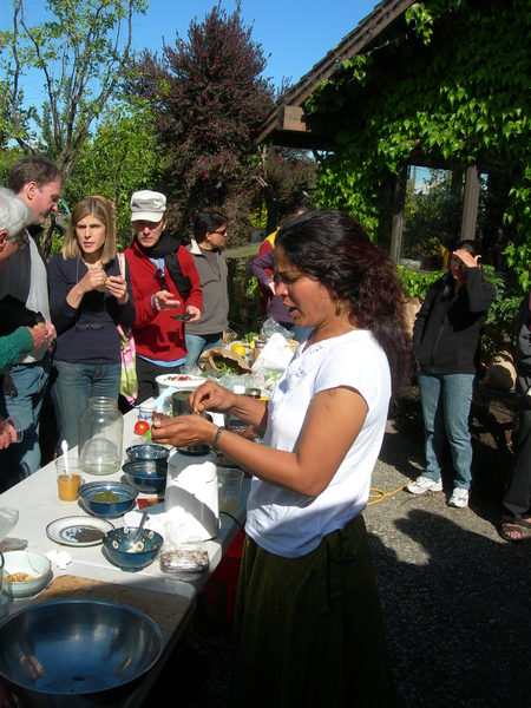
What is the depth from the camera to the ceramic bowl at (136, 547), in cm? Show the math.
Opposite edges: (102, 549), (160, 549)
True size parallel to the image plane ≈ 15.1 cm
Size in the image = 160 - 102 = 58 px
Focal length ≈ 780 px
Distance = focal length * true size / size in the image = 780 * 15.1 / 58 = 203.1 cm
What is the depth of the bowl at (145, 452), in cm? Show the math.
Opposite edges: (126, 453), (169, 450)
True size parallel to the image plane ≈ 15.3 cm
Size in the image = sqrt((169 - 126)^2 + (453 - 450)^2) = 43 px
Distance = focal length * true size / size in the image = 780 * 15.3 / 43 = 277.5 cm
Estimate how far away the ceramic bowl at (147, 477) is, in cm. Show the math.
Opposite edges: (124, 476), (166, 476)
True size parallel to the image plane ≈ 14.1 cm
Size in the image = 166 - 124 = 42 px
Distance = focal length * true size / size in the image = 780 * 14.1 / 42 = 261.9 cm
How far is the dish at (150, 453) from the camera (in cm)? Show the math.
Opposite edges: (126, 453), (169, 450)
True size parallel to the image plane ≈ 15.3 cm
Size in the image = sqrt((169 - 126)^2 + (453 - 450)^2) = 43 px
Distance = focal length * true size / size in the image = 780 * 15.3 / 43 = 277.5 cm
